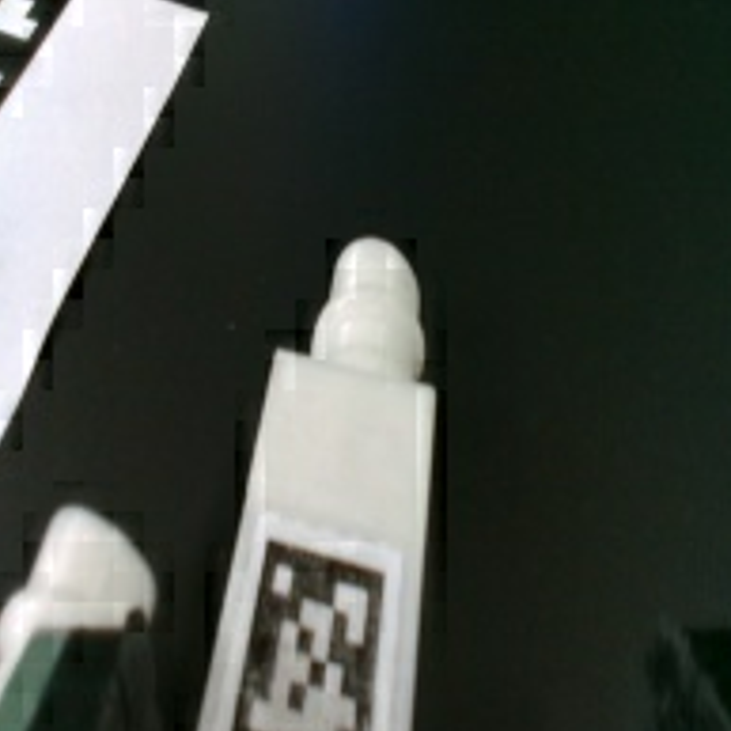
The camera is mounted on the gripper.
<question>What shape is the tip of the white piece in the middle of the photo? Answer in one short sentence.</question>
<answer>It is a rounded, dome-like knob.</answer>
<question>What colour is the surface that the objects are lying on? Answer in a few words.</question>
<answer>Black or very dark</answer>
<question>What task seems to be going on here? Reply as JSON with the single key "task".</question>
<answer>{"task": "handling or assembling parts on a table"}</answer>
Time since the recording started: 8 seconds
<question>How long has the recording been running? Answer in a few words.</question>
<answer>8 seconds</answer>
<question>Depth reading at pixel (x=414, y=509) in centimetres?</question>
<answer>Somewhere near 10.0 centimetres.</answer>
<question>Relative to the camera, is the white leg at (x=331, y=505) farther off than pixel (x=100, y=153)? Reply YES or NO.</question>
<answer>NO</answer>
